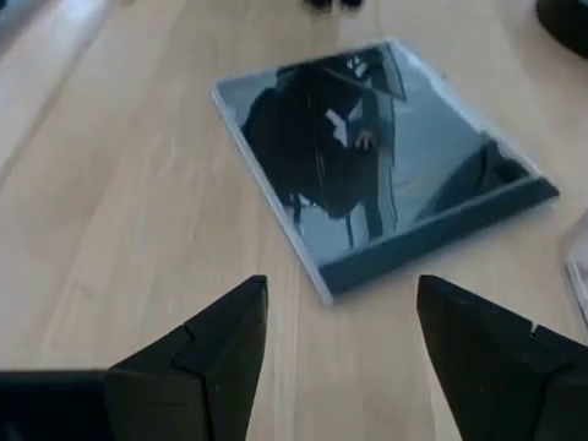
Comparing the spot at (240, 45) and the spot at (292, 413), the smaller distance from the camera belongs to the spot at (292, 413).
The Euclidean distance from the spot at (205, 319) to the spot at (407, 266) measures 0.113 m.
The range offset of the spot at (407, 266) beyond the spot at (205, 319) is 0.092 m.
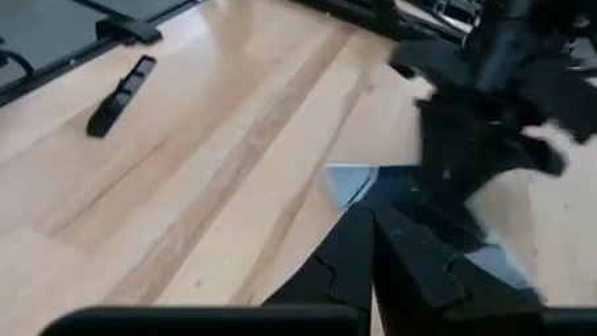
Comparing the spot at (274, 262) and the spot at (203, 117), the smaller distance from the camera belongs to the spot at (274, 262).
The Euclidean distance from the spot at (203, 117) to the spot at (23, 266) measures 0.172 m.
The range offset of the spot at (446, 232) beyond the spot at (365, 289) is 0.265 m.
